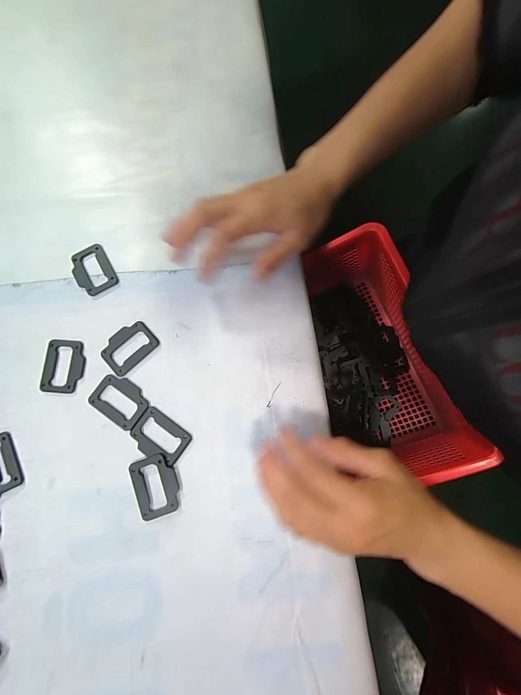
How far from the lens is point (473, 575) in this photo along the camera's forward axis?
201mm

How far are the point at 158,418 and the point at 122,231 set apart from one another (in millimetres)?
203

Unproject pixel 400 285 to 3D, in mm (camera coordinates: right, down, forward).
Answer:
(171, -76, 353)

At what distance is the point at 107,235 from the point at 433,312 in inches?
12.78

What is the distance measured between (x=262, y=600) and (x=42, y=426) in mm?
252

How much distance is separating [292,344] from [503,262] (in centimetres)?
16.7

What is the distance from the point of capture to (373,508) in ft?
0.587

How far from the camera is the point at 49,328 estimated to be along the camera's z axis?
0.288 meters

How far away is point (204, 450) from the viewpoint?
0.873 ft

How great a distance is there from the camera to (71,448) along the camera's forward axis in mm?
269

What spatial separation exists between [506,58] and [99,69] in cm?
41.5

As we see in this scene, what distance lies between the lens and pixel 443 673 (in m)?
0.574

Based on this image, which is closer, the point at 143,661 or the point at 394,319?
the point at 143,661

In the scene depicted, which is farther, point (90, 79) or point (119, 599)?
point (90, 79)

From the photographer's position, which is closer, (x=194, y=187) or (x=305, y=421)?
(x=305, y=421)

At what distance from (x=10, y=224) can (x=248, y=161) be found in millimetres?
273

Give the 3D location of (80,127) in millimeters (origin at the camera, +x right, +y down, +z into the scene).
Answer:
(-206, -251, 329)

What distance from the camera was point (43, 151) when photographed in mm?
329

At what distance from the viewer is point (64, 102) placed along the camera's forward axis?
336mm

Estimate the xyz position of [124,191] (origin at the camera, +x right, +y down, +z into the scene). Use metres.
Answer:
(-0.150, -0.172, 0.319)

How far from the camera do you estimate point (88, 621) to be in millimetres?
245
